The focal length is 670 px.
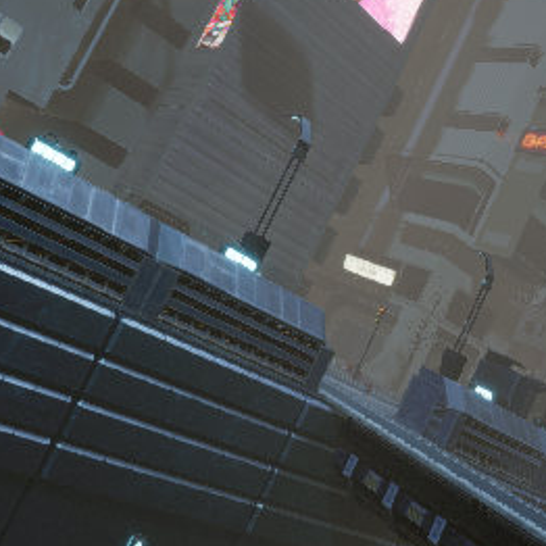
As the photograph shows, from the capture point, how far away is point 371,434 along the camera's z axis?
1811cm

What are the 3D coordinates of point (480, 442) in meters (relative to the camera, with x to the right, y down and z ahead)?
(6.52, 5.28, 24.18)

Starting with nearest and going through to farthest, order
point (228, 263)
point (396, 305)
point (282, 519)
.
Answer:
point (228, 263) → point (282, 519) → point (396, 305)

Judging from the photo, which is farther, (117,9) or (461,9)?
(461,9)

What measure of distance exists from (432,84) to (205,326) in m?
47.1

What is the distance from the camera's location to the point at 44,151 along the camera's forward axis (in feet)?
45.5

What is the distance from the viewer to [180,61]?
28172mm

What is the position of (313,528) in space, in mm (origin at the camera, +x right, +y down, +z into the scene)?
(883, 6526, 19165)

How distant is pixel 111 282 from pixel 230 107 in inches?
577

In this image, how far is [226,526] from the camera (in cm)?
1724

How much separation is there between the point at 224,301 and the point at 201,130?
40.6ft

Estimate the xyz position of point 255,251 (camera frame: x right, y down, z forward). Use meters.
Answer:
(-0.59, -0.71, 19.10)

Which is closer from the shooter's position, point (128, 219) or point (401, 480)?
point (128, 219)

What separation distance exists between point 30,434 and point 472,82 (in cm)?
4950

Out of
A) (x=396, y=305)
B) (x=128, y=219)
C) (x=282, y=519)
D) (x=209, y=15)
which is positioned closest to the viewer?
(x=128, y=219)

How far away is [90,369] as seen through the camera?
1404cm

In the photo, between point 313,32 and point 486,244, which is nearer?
point 313,32

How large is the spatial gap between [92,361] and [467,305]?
44.6m

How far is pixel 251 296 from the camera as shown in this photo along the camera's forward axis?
54.7 feet

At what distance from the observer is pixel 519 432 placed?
25.4 meters

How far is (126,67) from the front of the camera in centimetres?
2684

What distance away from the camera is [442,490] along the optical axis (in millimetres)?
16352

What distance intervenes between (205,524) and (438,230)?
3797cm
